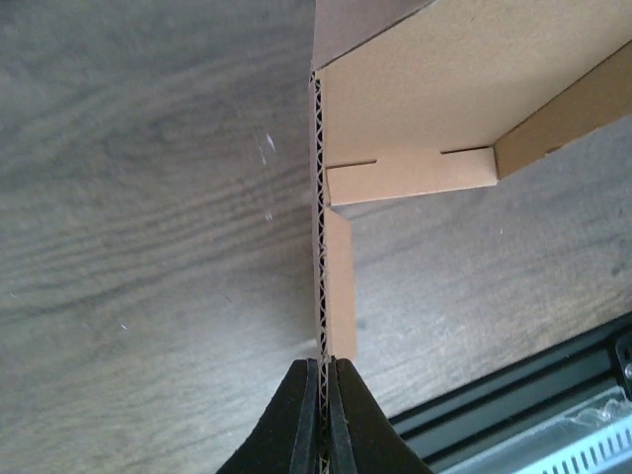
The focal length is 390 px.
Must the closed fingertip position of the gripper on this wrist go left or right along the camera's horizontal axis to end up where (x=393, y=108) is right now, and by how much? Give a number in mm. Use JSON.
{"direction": "right", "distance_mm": 36}

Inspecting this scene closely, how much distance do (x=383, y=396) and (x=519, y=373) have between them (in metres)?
0.137

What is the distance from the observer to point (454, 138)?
26.4cm

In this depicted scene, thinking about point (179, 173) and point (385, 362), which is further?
point (385, 362)

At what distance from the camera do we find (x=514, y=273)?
14.45 inches

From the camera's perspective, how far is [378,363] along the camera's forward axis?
13.41 inches

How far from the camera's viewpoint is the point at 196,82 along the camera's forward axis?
1.042 feet

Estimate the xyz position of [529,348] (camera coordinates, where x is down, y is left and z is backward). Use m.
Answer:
(0.103, -0.202, -0.369)

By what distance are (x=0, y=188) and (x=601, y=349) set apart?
0.551 m

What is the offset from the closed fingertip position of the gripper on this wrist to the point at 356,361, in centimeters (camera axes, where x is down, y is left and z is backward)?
(7.1, -3.2, -24.2)

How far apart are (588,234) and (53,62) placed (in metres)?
0.501

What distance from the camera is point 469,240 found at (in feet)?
1.178

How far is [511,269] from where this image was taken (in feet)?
1.202

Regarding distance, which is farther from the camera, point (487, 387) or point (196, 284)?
point (487, 387)

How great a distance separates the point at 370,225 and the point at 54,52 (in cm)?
28.8

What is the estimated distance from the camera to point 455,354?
1.162 feet

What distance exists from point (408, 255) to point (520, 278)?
0.384 feet

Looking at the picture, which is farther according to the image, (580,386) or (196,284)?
(580,386)

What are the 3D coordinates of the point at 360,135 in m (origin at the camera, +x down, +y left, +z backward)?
(-0.062, -0.024, -0.228)

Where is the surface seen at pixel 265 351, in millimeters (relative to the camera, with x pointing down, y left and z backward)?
(92, 46, -323)

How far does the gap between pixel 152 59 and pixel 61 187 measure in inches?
4.90

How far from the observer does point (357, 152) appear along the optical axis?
265 mm

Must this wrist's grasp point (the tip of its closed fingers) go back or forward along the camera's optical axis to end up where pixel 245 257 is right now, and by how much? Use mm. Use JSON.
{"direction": "forward", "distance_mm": 227}

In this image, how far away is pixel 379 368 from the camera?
13.41 inches

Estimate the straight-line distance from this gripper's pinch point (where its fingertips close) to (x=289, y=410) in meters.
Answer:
0.031
